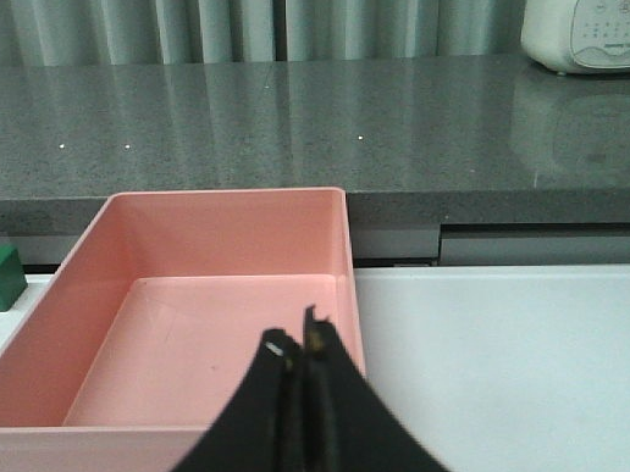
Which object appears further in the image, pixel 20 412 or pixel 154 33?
pixel 154 33

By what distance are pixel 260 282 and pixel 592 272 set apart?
0.348 metres

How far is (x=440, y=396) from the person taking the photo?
0.496m

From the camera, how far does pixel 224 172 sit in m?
0.681

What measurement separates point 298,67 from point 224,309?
0.668 meters

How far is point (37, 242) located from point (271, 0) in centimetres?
70.9

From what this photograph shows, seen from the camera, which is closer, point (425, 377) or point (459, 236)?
point (425, 377)

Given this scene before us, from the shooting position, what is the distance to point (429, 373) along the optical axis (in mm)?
519

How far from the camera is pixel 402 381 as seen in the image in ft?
1.680

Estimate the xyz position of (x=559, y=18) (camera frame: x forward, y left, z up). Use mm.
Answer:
(954, -383, 341)

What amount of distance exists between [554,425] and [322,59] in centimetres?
91.3

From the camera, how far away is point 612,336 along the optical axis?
559 millimetres

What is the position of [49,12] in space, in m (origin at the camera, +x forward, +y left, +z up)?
(1.150, 0.522, 0.439)

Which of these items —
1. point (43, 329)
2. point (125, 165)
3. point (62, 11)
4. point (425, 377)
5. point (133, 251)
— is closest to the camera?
point (43, 329)

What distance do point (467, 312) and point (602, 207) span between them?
180 mm

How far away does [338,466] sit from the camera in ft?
0.235

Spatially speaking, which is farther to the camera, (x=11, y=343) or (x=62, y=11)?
(x=62, y=11)

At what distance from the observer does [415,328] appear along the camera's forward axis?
57.2cm

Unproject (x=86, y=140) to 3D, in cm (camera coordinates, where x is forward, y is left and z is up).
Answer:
(78.3, 30.3, 12.6)

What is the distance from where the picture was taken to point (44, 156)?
0.734 metres

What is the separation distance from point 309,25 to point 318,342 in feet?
3.773

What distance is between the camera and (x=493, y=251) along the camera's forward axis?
66.4 centimetres

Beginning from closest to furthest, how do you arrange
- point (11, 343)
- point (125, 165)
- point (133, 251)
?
point (11, 343) → point (133, 251) → point (125, 165)
